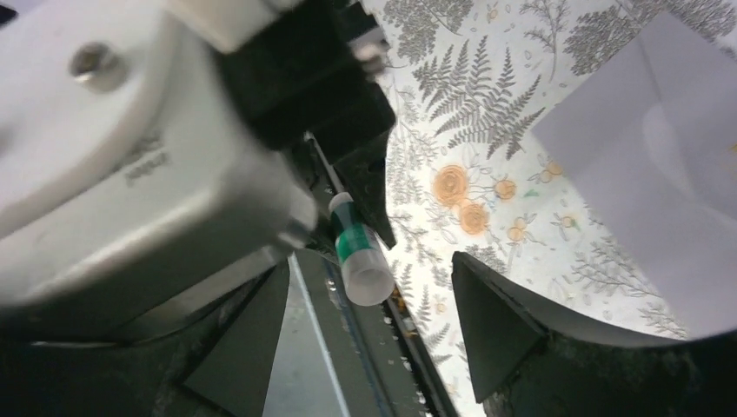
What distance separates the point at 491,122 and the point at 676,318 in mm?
196

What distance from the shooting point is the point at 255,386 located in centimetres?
10.6

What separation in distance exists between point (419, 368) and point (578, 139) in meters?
0.256

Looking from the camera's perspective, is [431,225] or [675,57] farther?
[431,225]

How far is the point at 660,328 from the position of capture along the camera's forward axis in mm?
234

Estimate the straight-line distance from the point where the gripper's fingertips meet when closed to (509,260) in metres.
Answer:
0.200

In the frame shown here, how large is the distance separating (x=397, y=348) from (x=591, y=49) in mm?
319

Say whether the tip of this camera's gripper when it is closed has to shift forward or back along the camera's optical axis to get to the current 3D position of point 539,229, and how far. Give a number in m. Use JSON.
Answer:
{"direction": "forward", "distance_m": 0.145}

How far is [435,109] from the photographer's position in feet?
1.246

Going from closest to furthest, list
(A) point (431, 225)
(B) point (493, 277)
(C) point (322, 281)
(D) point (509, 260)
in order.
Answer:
1. (B) point (493, 277)
2. (D) point (509, 260)
3. (A) point (431, 225)
4. (C) point (322, 281)

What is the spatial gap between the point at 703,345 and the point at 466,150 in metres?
0.322

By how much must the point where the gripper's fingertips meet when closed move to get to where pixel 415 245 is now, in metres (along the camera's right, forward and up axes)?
(0.046, 0.238, -0.015)

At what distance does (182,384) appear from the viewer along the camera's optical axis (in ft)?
0.218

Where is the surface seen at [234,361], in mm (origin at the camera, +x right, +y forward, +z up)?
(-33, 91, -36)

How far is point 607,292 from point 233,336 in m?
0.258

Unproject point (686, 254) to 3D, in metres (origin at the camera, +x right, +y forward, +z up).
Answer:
(0.192, 0.227, -0.026)

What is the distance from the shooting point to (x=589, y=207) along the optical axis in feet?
0.881

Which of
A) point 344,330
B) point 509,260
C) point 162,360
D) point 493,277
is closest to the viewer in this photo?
point 162,360

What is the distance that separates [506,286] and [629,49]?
0.804 ft

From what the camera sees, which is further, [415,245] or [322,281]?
[322,281]

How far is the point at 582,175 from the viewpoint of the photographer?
0.273 meters

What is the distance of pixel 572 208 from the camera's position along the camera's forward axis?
0.277m

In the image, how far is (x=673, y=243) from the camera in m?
0.232

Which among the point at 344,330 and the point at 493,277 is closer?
the point at 493,277

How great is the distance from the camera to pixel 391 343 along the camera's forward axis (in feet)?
1.316

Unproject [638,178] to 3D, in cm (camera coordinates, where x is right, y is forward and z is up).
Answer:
(17.7, 24.7, 2.3)

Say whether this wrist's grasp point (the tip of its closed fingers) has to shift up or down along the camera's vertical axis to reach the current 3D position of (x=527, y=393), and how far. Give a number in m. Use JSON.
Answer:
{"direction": "down", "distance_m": 0.019}
